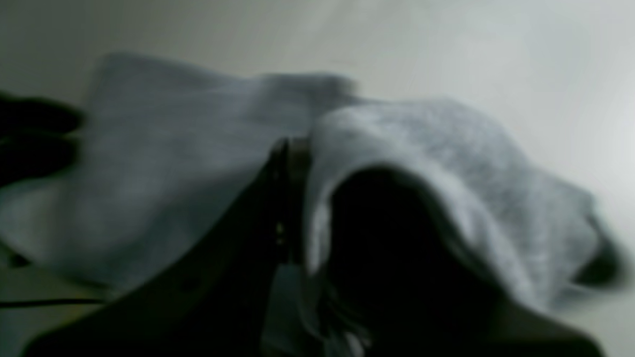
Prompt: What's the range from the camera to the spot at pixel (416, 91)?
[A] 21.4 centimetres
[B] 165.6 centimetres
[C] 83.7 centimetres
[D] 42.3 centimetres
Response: A

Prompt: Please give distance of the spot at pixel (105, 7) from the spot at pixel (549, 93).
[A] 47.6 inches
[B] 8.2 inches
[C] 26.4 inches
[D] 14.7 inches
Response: D

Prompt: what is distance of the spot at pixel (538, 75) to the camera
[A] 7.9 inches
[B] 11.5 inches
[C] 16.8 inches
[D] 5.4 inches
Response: A

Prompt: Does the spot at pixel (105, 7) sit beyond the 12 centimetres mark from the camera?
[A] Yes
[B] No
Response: A

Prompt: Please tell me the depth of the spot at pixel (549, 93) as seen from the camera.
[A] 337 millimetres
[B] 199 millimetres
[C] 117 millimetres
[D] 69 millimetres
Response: B

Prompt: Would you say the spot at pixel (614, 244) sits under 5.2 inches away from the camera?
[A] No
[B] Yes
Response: A

